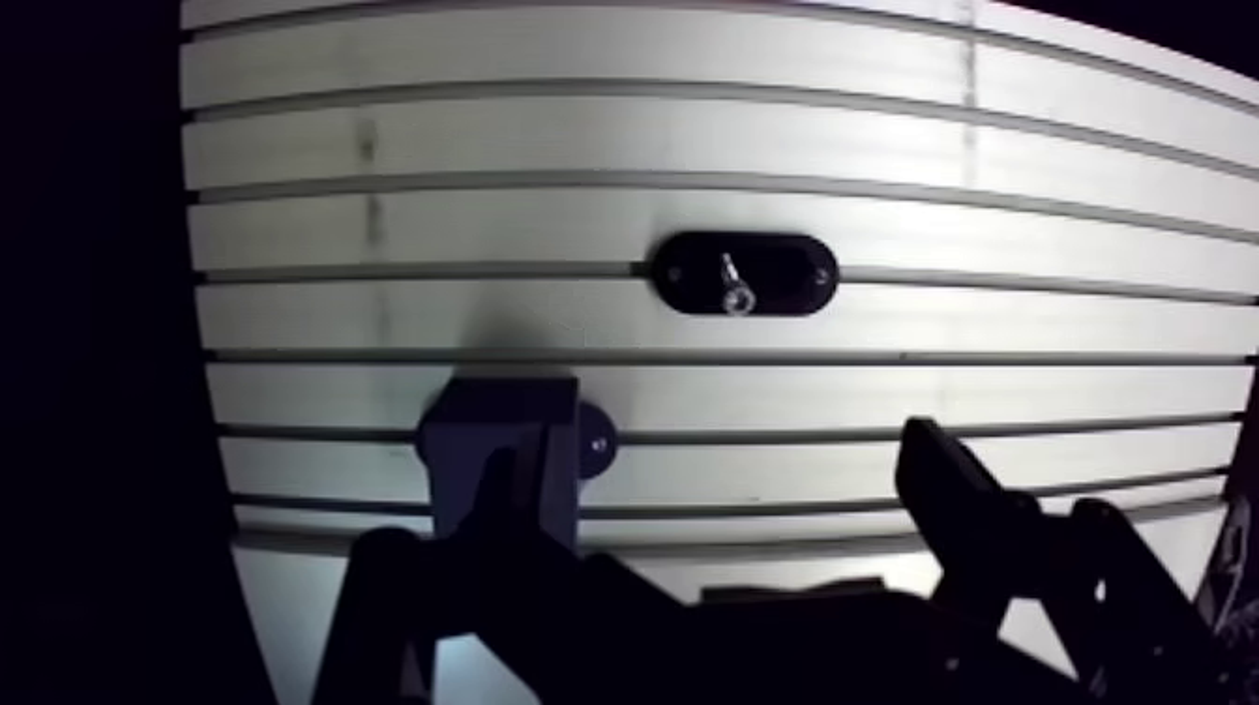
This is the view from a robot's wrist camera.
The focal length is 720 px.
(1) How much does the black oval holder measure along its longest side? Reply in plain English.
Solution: The longest visible dimension of the black oval holder is 10.9 centimetres.
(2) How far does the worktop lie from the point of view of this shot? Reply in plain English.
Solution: The distance from the camera to the worktop comes out to 38.6 centimetres.
